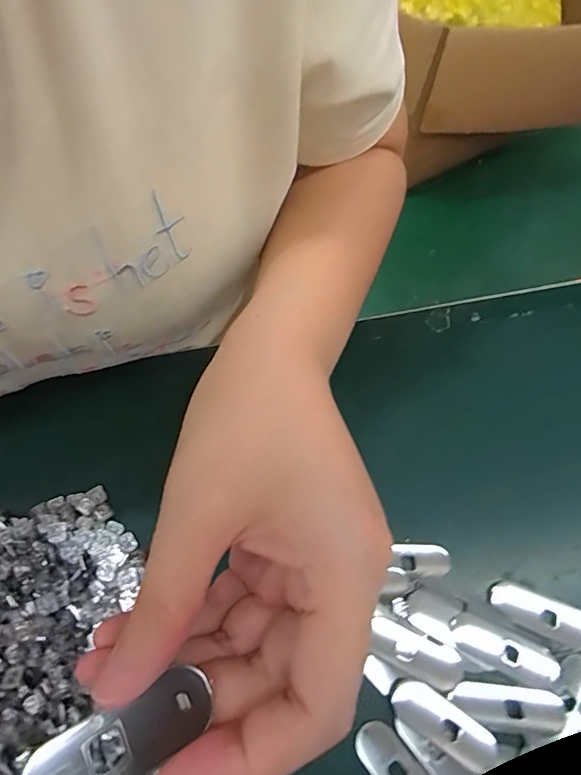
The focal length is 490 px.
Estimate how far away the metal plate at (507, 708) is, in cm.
23.3
